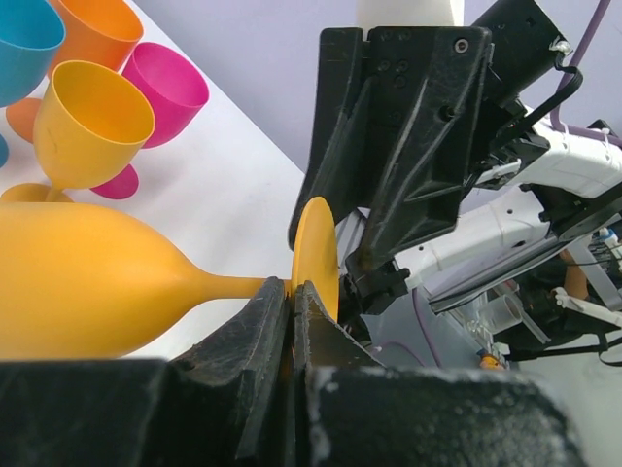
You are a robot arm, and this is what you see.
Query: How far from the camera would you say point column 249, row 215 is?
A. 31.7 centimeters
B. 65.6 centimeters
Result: B. 65.6 centimeters
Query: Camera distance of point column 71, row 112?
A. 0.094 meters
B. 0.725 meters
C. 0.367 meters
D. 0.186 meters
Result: C. 0.367 meters
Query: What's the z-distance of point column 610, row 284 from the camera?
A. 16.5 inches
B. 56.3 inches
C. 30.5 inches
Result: C. 30.5 inches
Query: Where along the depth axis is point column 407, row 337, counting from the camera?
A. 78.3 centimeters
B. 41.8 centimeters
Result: A. 78.3 centimeters
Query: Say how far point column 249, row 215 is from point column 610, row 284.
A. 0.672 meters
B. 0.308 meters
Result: A. 0.672 meters
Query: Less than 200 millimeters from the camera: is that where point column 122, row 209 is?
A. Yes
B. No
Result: B. No
